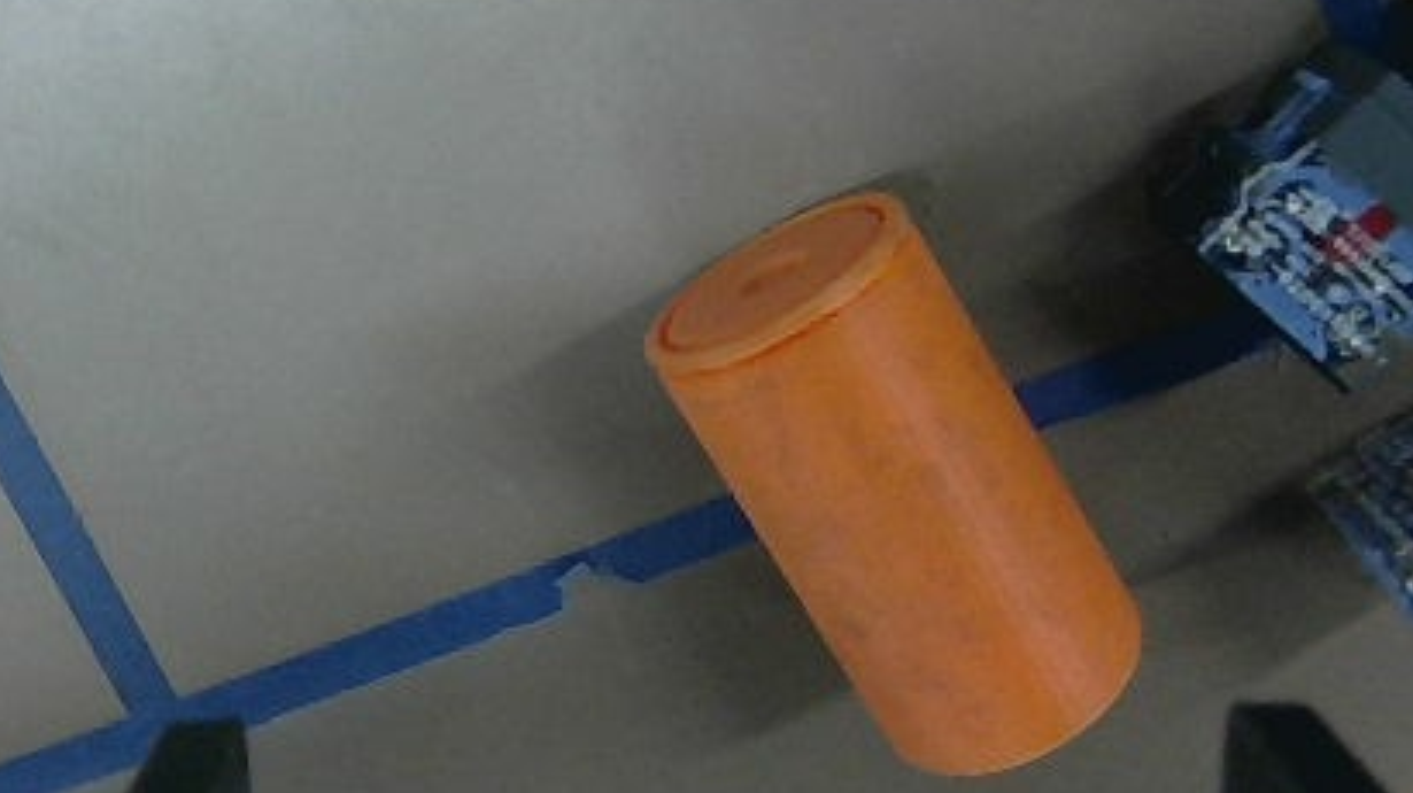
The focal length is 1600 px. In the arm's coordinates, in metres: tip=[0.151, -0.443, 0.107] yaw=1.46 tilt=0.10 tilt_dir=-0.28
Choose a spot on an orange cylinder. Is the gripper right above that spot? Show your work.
Orange cylinder: at (839, 384)
Spot straight below the gripper: (693, 447)
Error right in the image: about 0.021 m
Error up in the image: about 0.013 m
Image right, in the arm's axes = (cos(yaw), sin(yaw)) = (cos(1.46), sin(1.46)) = (0.111, 0.994)
Image up, in the arm's axes = (-sin(yaw), cos(yaw)) = (-0.994, 0.111)
Move = error right * image right + error up * image up = 0.021 * (0.111, 0.994) + 0.013 * (-0.994, 0.111) = (-0.011, 0.022) m
Target = tip + move = (0.151, -0.443) + (-0.011, 0.022) = (0.140, -0.421) m
Length of the move = sqrt((-0.011)^2 + 0.022^2) = 0.025 m
Lined up (within 0.02 m)? 0.025 >= 0.02, so no
